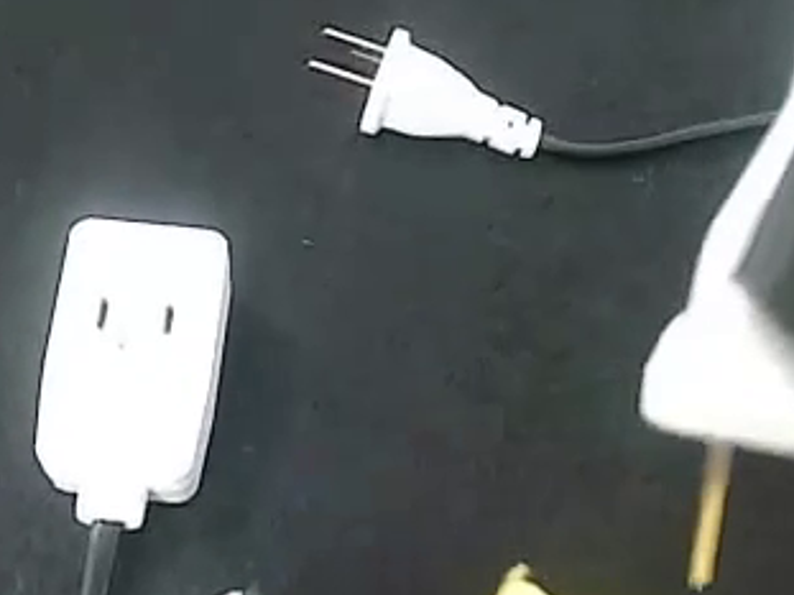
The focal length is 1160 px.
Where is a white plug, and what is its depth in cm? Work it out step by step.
Location: (144, 292)
Edges: (109, 523), (152, 225)
Span in pixels = sqrt((152 - 109)^2 + (523 - 225)^2) = 301 px
Actual span: about 5.8 cm
Depth = focal length * actual span / span in pixels = 1160 * 5.8 / 301 = 22.4 cm
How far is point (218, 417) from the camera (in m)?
0.230
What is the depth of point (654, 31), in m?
0.285
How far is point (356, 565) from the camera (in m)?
0.219
